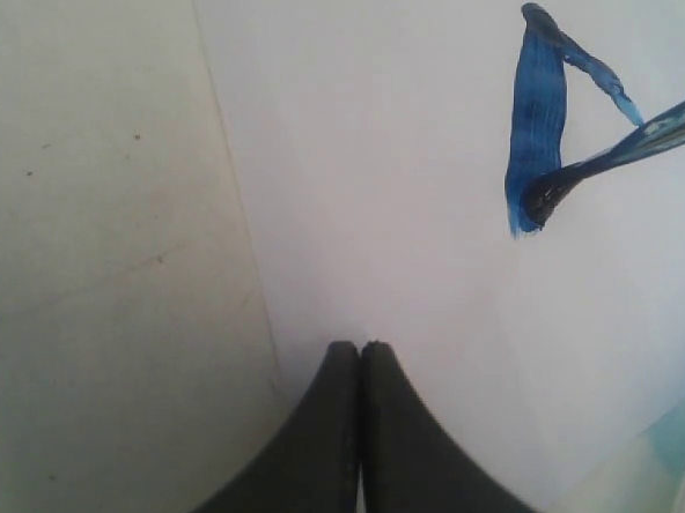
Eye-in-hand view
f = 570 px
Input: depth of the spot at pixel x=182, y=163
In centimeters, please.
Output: Its depth is about 12.2 cm.
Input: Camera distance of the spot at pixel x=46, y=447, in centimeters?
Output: The spot at pixel x=46, y=447 sits about 9.6 cm away.
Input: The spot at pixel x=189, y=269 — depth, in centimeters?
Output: Estimated at 11.7 cm.
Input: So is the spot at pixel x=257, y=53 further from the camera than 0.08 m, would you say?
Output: Yes
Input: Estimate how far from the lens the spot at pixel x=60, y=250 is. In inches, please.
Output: The camera is 4.1 in from the spot at pixel x=60, y=250.
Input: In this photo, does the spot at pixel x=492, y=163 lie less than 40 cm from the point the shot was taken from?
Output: Yes
